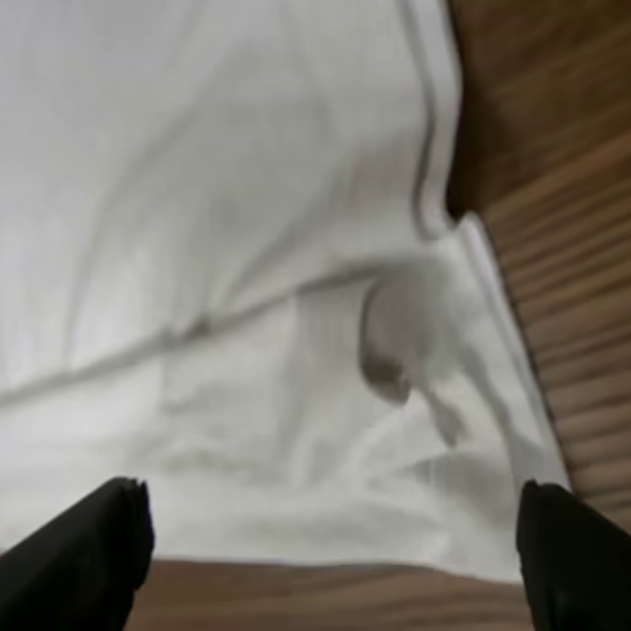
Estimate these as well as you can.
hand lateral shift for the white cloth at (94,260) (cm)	8.5 left
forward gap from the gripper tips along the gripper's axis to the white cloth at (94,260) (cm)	13.1
